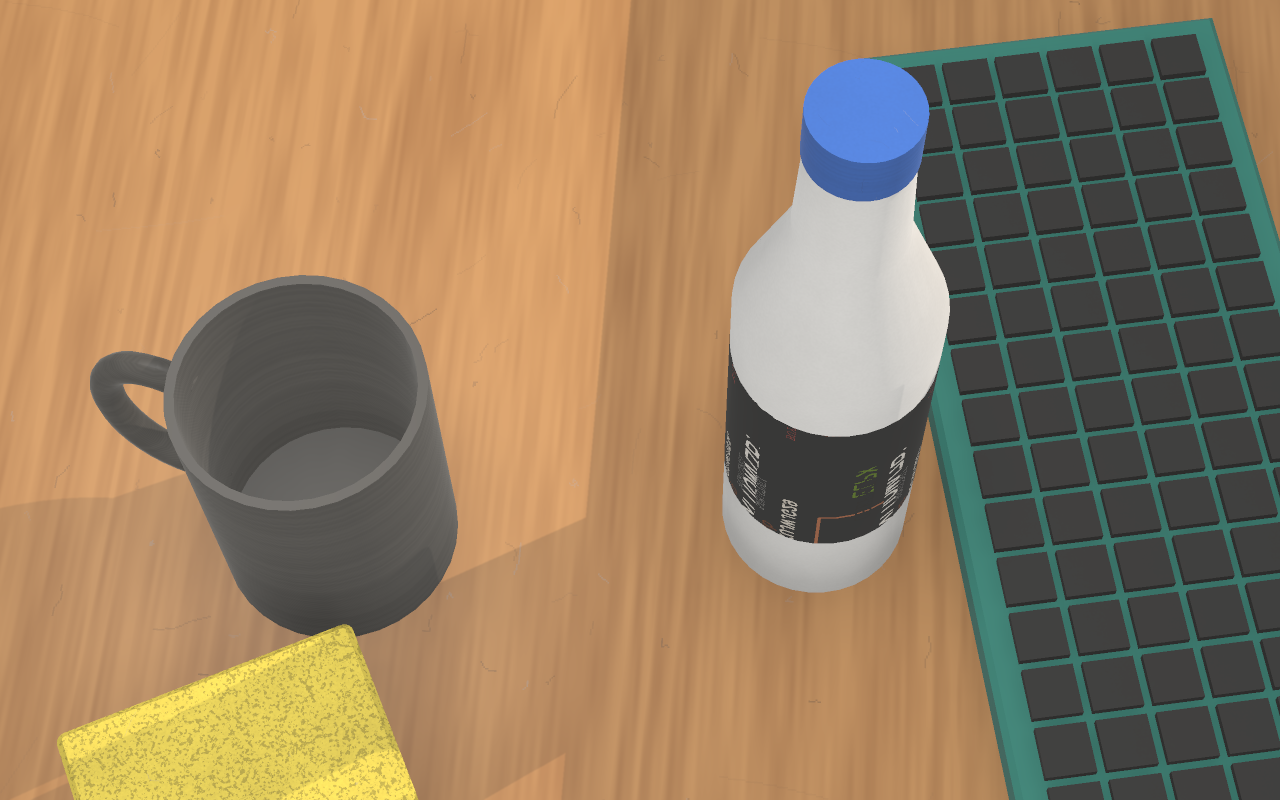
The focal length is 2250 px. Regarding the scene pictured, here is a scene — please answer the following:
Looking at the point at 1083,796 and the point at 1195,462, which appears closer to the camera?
the point at 1083,796

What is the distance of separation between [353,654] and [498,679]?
57 millimetres

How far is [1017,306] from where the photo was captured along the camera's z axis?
75.6cm

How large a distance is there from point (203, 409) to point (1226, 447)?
1.073 feet

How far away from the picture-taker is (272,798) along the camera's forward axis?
659mm

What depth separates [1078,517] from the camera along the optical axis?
2.364ft

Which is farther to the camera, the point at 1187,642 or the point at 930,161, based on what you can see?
the point at 930,161

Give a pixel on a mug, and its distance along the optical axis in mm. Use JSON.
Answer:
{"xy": [303, 431], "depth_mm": 750}

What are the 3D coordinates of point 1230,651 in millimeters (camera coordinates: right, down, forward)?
(184, 78, 699)

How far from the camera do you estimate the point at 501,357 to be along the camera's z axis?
0.769m

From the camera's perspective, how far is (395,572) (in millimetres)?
695

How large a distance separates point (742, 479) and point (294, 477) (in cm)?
15.8

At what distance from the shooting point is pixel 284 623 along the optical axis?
2.366 ft

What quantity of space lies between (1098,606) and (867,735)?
83mm

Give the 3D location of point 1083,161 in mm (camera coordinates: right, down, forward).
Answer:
(154, -83, 782)

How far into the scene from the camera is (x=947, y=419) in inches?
29.15

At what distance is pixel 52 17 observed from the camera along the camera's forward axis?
2.745 feet

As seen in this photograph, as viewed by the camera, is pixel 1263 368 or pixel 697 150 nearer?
pixel 1263 368
